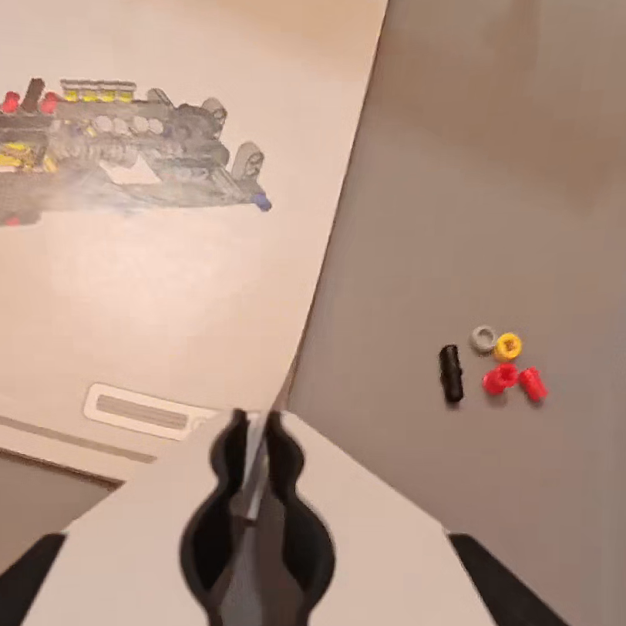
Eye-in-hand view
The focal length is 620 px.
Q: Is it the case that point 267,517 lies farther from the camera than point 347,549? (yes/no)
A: Yes
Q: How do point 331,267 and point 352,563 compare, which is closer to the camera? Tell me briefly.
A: In the depth comparison of point 331,267 and point 352,563, the closer one is point 352,563.
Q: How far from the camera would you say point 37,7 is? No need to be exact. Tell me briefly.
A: Looking through the camera, point 37,7 is about 200 millimeters away.
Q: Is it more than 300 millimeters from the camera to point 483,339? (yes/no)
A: No
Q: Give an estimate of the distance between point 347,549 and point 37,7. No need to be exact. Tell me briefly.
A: The real-world distance between point 347,549 and point 37,7 is approximately 183 millimeters.
